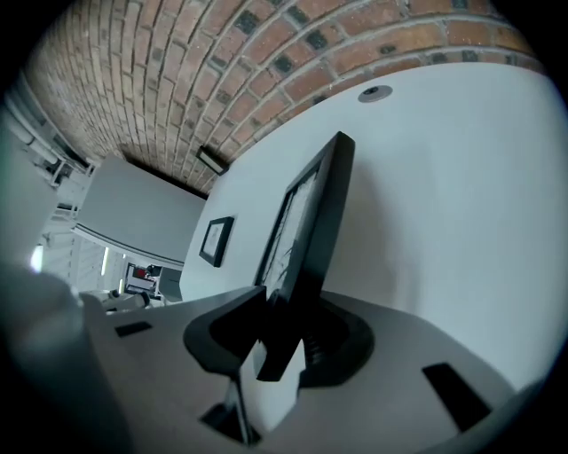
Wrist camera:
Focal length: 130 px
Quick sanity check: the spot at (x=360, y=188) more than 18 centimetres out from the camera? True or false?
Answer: False
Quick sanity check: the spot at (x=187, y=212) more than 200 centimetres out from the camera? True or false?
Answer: False
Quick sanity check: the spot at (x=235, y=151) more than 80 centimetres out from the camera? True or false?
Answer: False
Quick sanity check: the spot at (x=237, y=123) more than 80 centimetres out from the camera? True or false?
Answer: False
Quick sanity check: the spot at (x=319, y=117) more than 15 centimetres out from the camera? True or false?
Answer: True
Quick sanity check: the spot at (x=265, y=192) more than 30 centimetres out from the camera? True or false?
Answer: False
